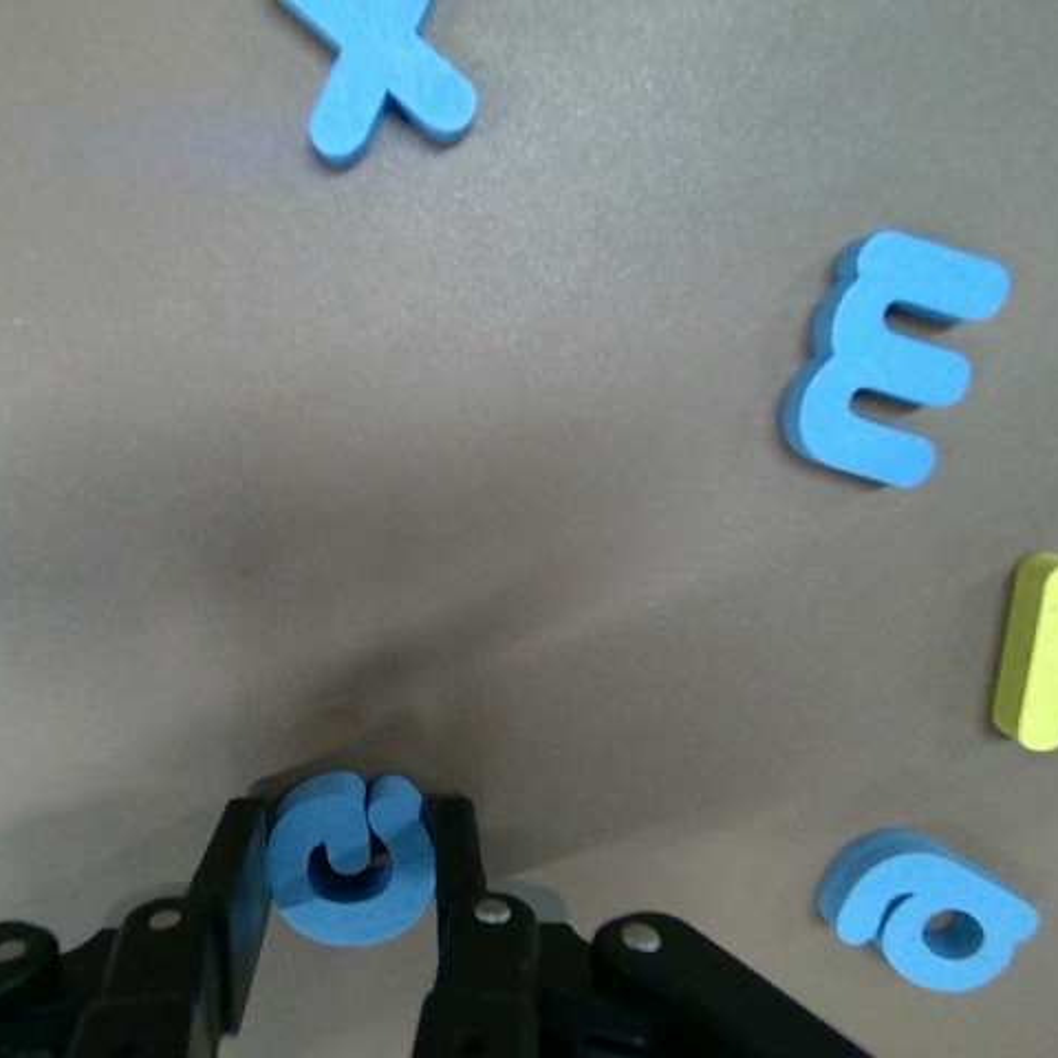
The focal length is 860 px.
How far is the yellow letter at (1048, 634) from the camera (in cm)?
14.9
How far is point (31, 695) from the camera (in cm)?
15.1
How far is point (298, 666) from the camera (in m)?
0.150
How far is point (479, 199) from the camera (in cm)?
13.4
